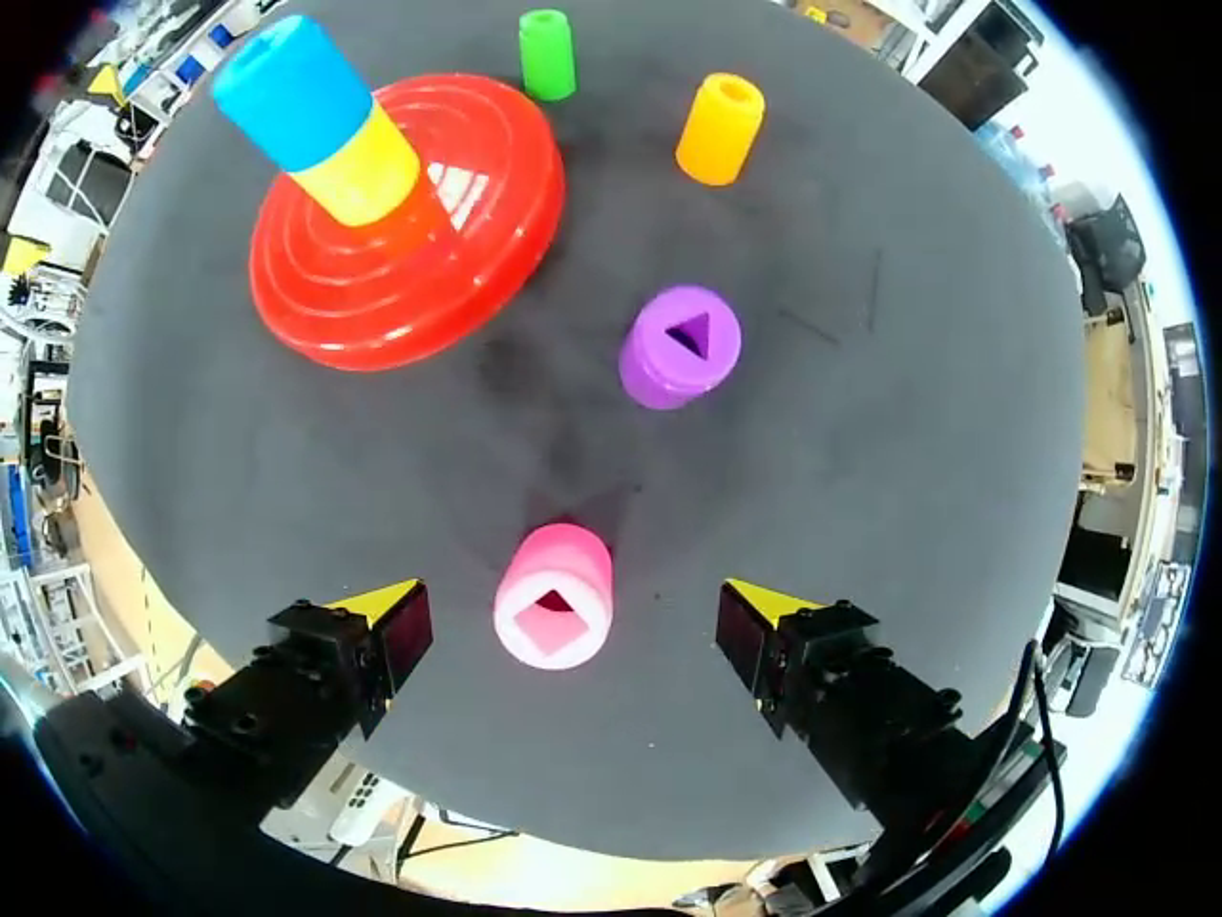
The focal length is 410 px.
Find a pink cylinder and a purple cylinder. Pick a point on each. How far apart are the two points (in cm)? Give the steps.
Pink cylinder: at (554, 593), depth ≈ 11.5 cm
Purple cylinder: at (680, 352), depth ≈ 10.9 cm
Difference in the image plane ≈ 7.8 cm
Depth difference = 11.5 − 10.9 = 0.6 cm
Distance = √(difference in the image plane² + depth difference²) = √(7.8² + 0.6²) = 7.8 cm
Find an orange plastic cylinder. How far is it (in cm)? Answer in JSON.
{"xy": [701, 144], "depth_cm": 13.5}
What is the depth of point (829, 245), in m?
0.158
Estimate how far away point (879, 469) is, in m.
0.158
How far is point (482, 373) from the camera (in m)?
0.162
